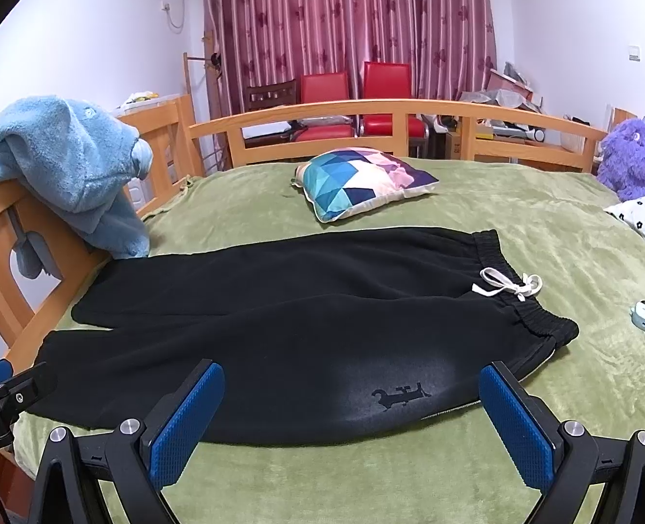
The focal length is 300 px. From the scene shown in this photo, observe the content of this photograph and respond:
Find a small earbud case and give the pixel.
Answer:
[643, 316]

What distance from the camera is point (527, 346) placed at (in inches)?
12.73

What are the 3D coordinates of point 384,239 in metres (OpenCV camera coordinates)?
(0.121, -0.044, 0.578)

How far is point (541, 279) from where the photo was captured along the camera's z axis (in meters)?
0.451

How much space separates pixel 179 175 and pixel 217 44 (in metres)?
1.657

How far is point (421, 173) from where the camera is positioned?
2.521 feet

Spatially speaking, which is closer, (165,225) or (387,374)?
(387,374)

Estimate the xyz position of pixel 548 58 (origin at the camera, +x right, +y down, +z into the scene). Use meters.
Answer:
(1.488, -1.447, 1.250)

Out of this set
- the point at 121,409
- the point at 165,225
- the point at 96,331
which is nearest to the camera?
the point at 121,409

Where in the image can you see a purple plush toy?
(634, 159)

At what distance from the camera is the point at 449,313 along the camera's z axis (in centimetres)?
37.5

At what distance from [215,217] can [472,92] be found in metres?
2.134

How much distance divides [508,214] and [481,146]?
18.91 inches

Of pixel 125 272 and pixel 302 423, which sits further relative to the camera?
pixel 125 272

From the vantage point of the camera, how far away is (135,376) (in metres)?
0.360

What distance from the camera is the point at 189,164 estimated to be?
112.2cm

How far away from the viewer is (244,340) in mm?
395

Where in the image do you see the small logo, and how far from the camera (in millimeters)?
[401, 396], 312 millimeters

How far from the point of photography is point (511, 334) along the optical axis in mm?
350

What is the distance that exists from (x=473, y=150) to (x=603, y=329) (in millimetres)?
888
